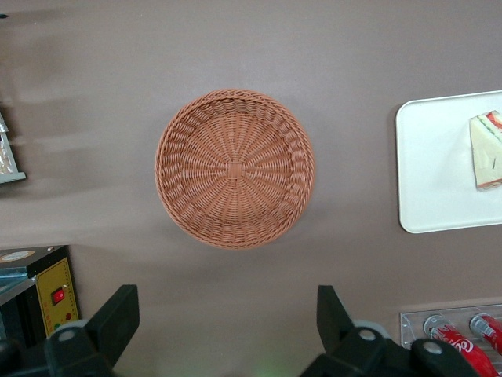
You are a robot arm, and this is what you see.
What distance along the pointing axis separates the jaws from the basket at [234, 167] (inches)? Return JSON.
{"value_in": 17.4}

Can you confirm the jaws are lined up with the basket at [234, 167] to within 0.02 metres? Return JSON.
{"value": false}

